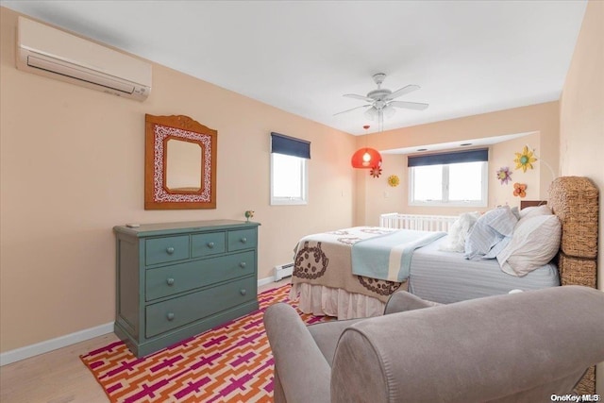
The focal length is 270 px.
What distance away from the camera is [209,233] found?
242 centimetres

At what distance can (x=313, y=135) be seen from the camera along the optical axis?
14.8 feet

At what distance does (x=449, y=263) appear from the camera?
2066mm

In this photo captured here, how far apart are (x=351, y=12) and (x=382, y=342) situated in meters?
2.12

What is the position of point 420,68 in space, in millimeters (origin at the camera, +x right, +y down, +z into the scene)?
(1159, -1302, 2676)

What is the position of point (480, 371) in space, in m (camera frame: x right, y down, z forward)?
(0.32, 0.30, 0.48)

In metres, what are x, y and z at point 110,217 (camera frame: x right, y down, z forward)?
(-1.64, 0.14, 2.35)

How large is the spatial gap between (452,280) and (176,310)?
7.02 ft

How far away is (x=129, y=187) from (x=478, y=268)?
2907 millimetres

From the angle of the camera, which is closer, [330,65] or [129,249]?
[129,249]

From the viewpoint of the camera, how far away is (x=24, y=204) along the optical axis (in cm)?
195

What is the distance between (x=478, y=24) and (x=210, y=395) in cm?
309

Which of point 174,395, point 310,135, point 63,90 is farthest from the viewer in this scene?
point 310,135

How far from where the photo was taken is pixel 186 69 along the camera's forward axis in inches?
107

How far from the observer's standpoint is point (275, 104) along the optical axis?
3719mm

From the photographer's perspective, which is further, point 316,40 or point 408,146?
point 408,146

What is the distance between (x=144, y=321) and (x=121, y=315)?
0.46 m

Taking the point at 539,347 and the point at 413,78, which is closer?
the point at 539,347

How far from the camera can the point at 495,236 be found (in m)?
2.07

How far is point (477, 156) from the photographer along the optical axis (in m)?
4.60

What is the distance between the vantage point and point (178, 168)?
2762mm

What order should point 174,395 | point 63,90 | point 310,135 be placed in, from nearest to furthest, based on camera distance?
point 174,395
point 63,90
point 310,135

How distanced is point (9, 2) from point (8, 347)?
92.4 inches
